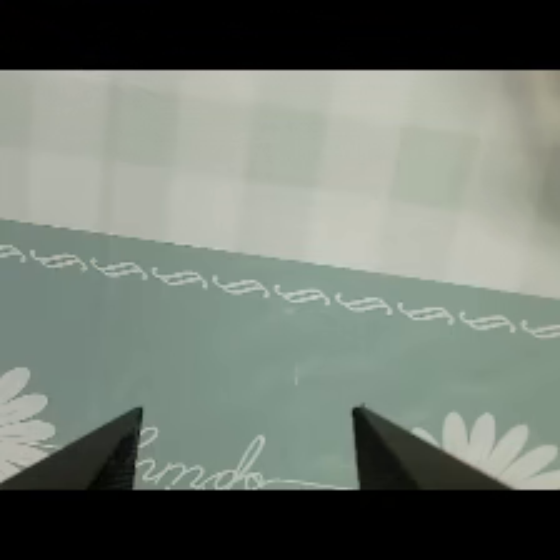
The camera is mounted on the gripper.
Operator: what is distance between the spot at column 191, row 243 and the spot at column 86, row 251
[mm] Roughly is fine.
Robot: 61 millimeters
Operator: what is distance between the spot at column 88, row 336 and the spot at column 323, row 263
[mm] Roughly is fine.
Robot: 144 millimeters
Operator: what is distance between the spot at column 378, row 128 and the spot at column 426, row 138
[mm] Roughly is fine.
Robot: 26 millimeters
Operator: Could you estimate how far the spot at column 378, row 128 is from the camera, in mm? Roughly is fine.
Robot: 308 millimeters
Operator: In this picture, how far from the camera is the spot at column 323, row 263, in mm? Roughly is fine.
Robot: 326 millimeters
